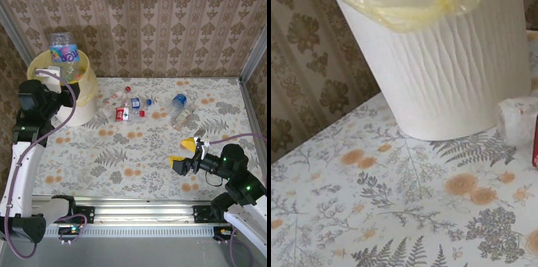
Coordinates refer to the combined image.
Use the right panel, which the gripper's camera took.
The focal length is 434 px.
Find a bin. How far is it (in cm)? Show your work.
Position in the image: (448, 58)
Edge pixels: (353, 35), (524, 18)
Apparent size = sqrt((524 - 353)**2 + (35 - 18)**2) = 172 px
Actual size ~ 22.2 cm
Distance = focal length * actual size / apparent size = 434 * 22.2 / 172 = 56.0 cm
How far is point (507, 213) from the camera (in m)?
0.48
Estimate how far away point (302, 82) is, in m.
0.83
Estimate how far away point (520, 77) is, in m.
0.60
